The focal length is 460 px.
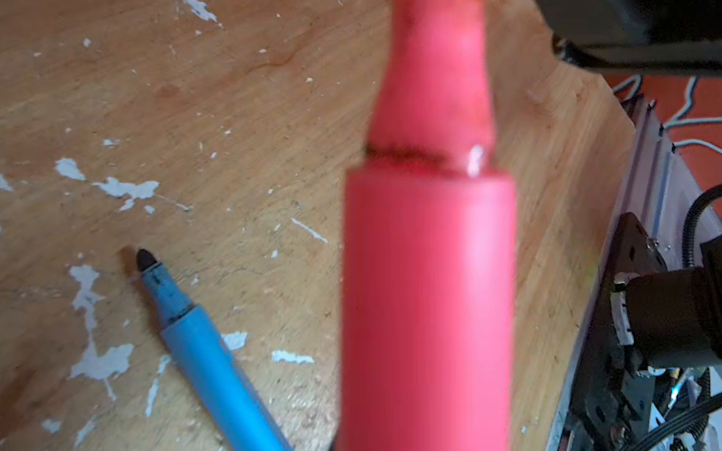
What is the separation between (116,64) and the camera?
187mm

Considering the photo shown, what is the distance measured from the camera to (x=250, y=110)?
0.711 feet

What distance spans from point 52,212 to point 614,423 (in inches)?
13.11

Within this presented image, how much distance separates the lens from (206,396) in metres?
0.17

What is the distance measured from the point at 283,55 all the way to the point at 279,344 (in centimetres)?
13.1

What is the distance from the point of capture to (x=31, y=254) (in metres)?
0.16

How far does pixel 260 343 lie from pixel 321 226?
0.06 metres

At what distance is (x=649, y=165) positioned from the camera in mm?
477

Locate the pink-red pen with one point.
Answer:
(428,317)

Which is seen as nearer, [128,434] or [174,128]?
[128,434]

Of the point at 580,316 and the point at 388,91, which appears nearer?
the point at 388,91

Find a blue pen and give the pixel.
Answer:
(225, 388)

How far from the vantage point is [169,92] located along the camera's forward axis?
7.75 inches

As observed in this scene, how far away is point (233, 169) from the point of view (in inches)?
8.11

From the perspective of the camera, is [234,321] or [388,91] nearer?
[388,91]

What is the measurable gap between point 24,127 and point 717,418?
1.748 ft

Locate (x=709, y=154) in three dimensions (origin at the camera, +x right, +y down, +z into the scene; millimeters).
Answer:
(440, -83, 534)

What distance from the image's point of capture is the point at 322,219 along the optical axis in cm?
22.6

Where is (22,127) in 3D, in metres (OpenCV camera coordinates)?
(-0.116, -0.033, 0.166)
